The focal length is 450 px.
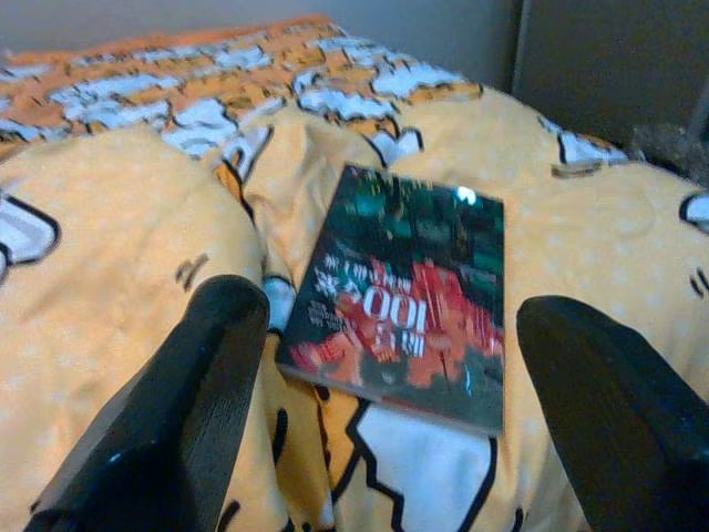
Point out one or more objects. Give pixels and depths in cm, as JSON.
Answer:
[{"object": "book", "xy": [410, 294], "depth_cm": 31.1}]

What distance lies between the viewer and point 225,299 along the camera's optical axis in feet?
0.295

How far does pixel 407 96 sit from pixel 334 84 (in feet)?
0.450

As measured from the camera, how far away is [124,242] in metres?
0.319

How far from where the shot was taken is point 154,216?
1.090 ft

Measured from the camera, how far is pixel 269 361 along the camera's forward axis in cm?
25.5

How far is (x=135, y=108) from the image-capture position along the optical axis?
724 millimetres

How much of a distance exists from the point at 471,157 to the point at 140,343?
0.343 meters

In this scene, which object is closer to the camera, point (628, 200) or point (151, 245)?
point (151, 245)

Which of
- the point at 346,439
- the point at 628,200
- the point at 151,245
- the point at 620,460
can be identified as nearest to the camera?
the point at 620,460

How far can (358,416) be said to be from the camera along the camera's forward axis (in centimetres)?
25.8

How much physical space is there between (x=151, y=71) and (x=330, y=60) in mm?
371

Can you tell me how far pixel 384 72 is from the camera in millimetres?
741

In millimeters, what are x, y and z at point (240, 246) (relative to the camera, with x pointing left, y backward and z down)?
(79, -301, -14)

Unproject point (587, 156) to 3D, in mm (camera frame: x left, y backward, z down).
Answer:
(-231, -451, -111)

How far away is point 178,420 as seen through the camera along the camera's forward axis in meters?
0.060

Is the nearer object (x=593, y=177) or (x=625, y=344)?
(x=625, y=344)

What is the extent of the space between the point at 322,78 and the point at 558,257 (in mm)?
548
